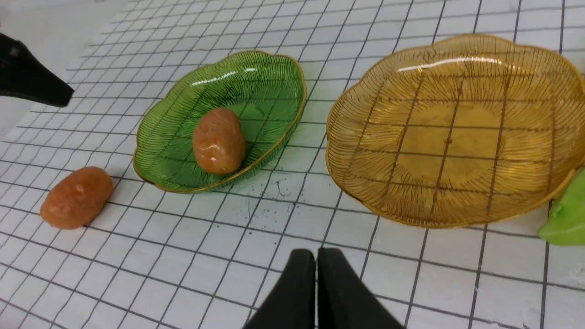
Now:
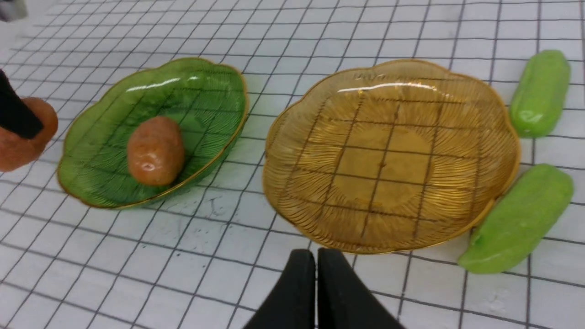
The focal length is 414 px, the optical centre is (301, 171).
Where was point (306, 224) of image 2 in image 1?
[373, 201]
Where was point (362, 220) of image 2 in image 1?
[431, 197]
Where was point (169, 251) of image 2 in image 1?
[241, 230]
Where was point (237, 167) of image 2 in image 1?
[299, 150]
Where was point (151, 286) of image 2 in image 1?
[227, 261]
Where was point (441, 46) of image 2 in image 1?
[503, 19]
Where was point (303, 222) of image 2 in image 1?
[370, 200]
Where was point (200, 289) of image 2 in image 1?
[273, 264]
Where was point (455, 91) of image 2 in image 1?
[523, 63]
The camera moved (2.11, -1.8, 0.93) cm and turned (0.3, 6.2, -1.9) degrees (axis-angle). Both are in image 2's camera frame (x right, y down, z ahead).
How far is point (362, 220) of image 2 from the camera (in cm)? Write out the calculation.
Match in image 1: (431, 197)
Lens distortion: small
Without the rotation = (431, 197) rotated by (-0.3, -6.2, 1.9) degrees = (382, 202)
Parallax in x = 382 - 362 = 20 px
Pixels from centre = 382 - 301 = 81 px
Depth = (focal length × move right - pixels from centre × move ahead) / parallax = (414 × 2.11 - 81 × 0.93) / 20 = (873.54 - 75.33) / 20 = 798.21 / 20 = 39.9 cm
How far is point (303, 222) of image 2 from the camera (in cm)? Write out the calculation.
Match in image 1: (370, 200)
Lens distortion: small
Without the rotation = (370, 200) rotated by (-0.3, -6.2, 1.9) degrees = (324, 203)
Parallax in x = 324 - 303 = 21 px
Pixels from centre = 324 - 301 = 23 px
Depth = (focal length × move right - pixels from centre × move ahead) / parallax = (414 × 2.11 - 23 × 0.93) / 21 = (873.54 - 21.39) / 21 = 852.15 / 21 = 40.6 cm
